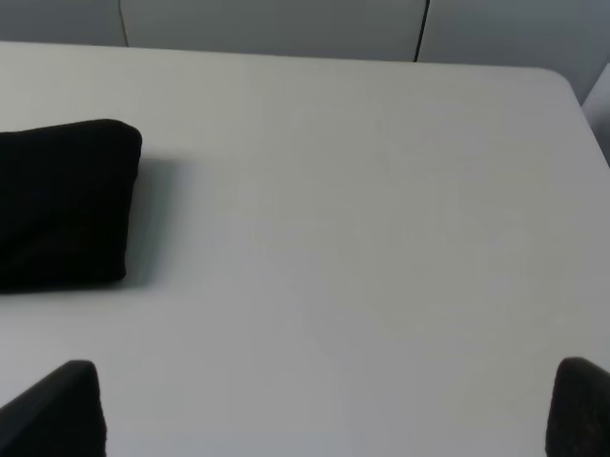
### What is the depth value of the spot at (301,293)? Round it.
About 0.44 metres.

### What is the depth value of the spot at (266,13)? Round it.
About 0.72 metres.

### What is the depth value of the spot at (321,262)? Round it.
About 0.46 metres.

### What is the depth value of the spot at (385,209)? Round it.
About 0.51 metres.

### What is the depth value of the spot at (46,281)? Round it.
About 0.42 metres.

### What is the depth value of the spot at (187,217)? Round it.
About 0.49 metres.

